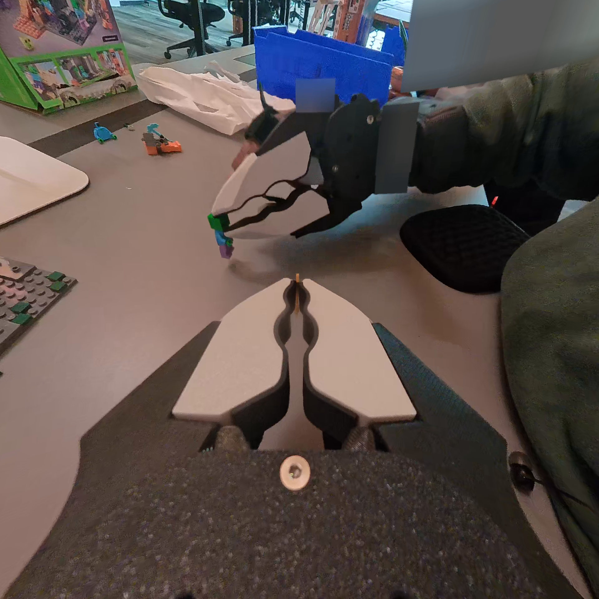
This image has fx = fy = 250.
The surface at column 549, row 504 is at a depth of 164 mm.
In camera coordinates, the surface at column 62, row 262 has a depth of 218 mm.
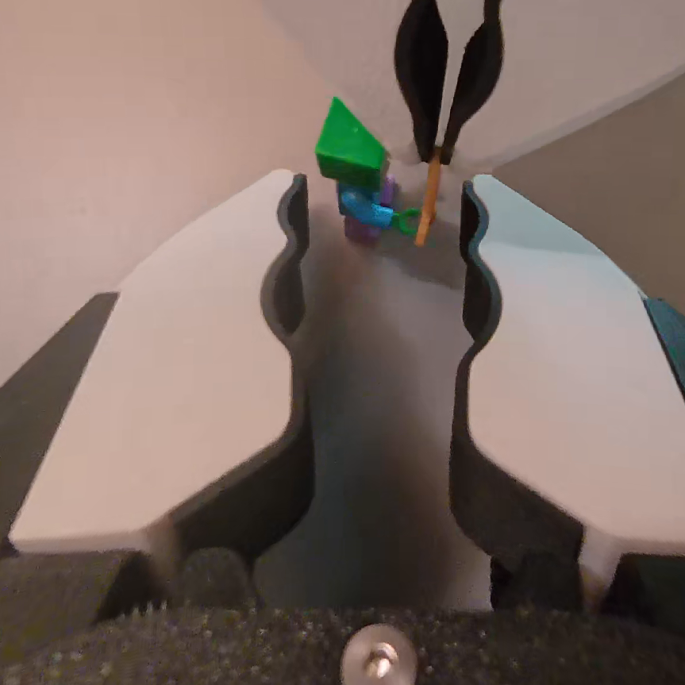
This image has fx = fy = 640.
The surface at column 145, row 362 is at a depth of 85 mm.
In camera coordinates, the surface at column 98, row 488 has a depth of 72 mm.
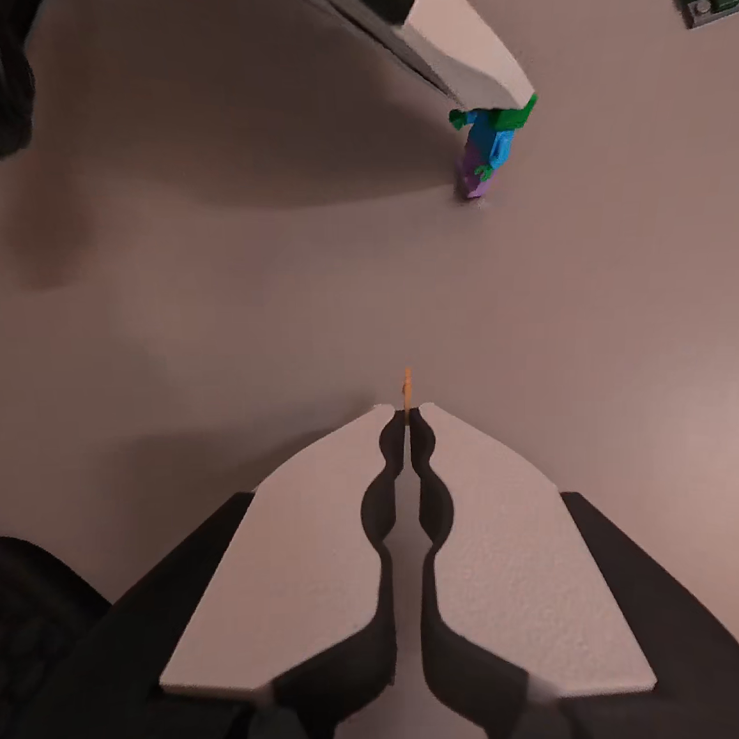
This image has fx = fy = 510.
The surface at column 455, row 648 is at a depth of 63 mm.
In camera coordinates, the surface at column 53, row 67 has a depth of 272 mm.
